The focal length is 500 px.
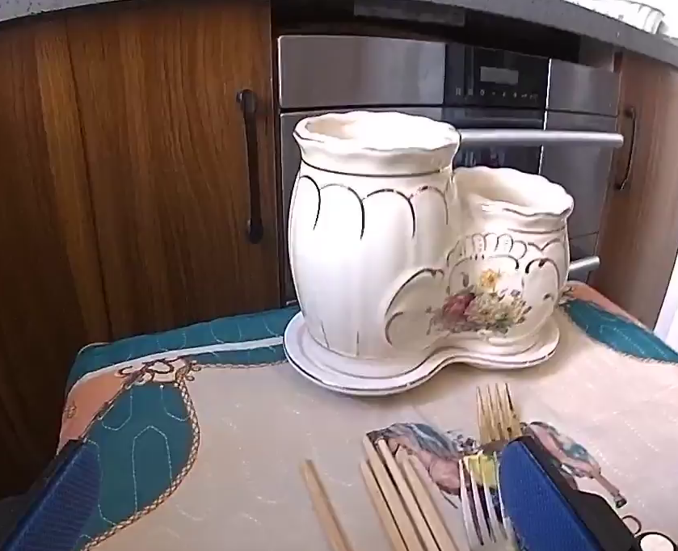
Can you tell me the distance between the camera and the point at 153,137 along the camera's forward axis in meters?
0.415

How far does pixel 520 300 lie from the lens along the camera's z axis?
27.0cm

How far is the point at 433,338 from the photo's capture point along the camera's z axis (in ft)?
0.920

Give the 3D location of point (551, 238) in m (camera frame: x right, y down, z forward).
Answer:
(0.120, -0.022, 0.263)

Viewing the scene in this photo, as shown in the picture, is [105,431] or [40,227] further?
[40,227]

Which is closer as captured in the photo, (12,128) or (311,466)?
(311,466)

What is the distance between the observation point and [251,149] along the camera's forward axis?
448 mm

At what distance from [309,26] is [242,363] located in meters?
0.352

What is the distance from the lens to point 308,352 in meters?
0.294

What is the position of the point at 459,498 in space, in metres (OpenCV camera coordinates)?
(0.061, 0.108, 0.223)

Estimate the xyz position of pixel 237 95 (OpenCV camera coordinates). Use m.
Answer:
(-0.092, -0.169, 0.436)

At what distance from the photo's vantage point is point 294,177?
49.8 cm

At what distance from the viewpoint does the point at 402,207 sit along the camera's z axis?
22.8 centimetres

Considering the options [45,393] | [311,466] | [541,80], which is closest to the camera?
[311,466]

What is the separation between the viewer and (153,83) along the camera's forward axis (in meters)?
0.395

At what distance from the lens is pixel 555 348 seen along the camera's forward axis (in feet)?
1.004

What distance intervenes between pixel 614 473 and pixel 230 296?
404mm

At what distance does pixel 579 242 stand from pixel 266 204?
22.29 inches

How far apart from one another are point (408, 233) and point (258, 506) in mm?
147

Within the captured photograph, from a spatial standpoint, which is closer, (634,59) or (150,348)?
(150,348)

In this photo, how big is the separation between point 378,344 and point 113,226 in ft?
0.974

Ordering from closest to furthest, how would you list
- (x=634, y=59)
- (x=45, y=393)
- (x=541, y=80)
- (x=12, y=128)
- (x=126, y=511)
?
(x=126, y=511)
(x=12, y=128)
(x=45, y=393)
(x=541, y=80)
(x=634, y=59)

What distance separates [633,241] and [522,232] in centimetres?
80.7
